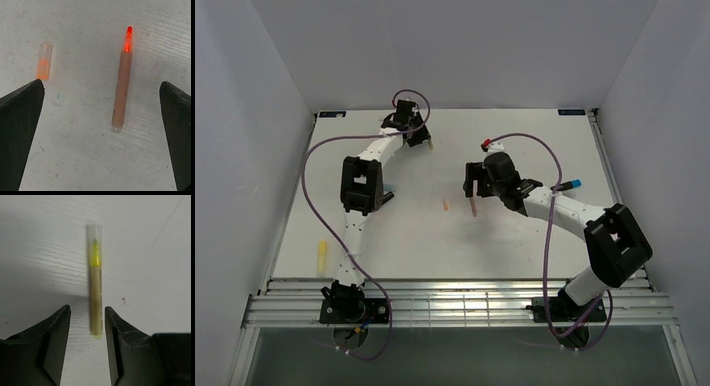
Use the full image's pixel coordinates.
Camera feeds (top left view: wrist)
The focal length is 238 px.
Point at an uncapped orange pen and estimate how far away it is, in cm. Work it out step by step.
Pixel: (121, 88)
Edge pixels: (116, 130), (130, 26)
Apparent size = √((130 - 116)² + (130 - 26)²) = 105 px
True size ≈ 10.7 cm
Distance from the camera = focal length × true size / apparent size = 238 × 10.7 / 105 = 24.3 cm
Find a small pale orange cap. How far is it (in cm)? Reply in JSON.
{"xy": [43, 62], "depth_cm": 26.3}
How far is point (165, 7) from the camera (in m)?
0.24
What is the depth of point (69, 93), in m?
0.26
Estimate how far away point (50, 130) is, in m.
0.26
